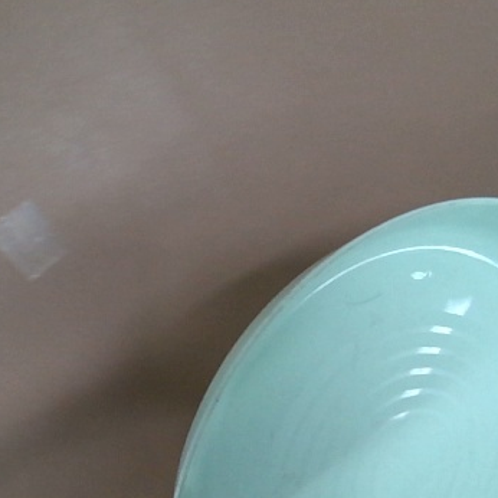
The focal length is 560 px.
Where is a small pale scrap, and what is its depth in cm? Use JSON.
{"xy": [22, 235], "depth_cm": 24.6}
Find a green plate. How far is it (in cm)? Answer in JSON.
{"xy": [412, 441], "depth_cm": 19.0}
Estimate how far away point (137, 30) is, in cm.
23.1
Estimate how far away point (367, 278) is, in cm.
16.4
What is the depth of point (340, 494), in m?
0.186
